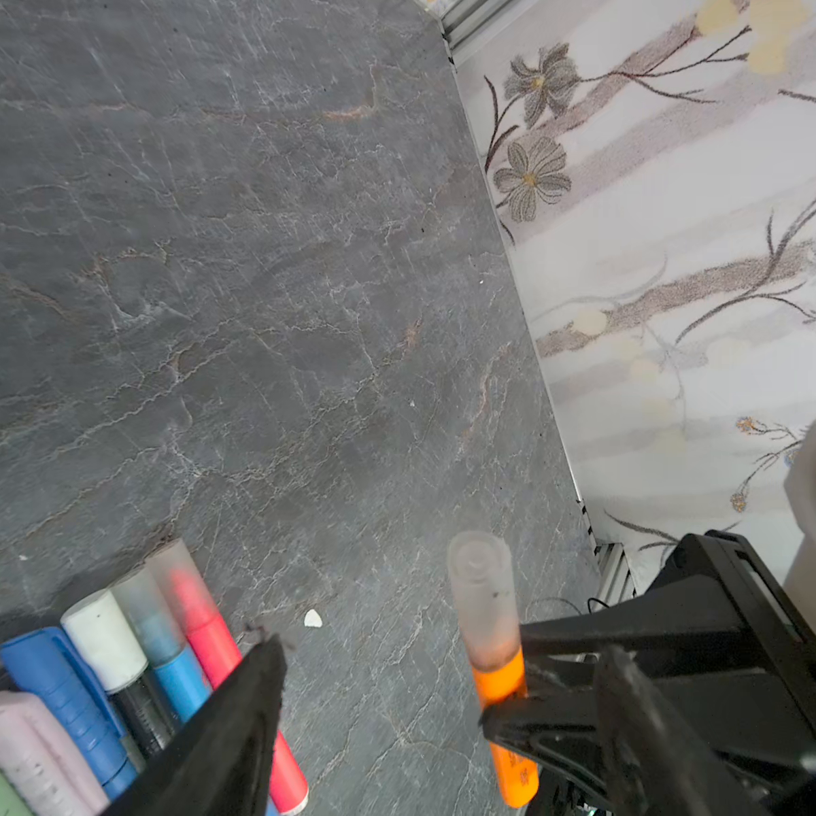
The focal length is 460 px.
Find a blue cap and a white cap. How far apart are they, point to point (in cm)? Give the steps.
Blue cap: at (50, 672), depth ≈ 15.5 cm
White cap: at (95, 624), depth ≈ 16.5 cm
Difference in the image plane ≈ 1.3 cm
Depth difference = 16.5 - 15.5 = 1.0 cm
Total distance = √(difference in the image plane² + depth difference²) = √(1.3² + 1.0²) = 1.6 cm
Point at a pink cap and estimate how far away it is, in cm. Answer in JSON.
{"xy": [23, 738], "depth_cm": 14.6}
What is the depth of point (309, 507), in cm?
26.2
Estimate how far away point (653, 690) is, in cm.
7.6
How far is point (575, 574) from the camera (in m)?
0.541
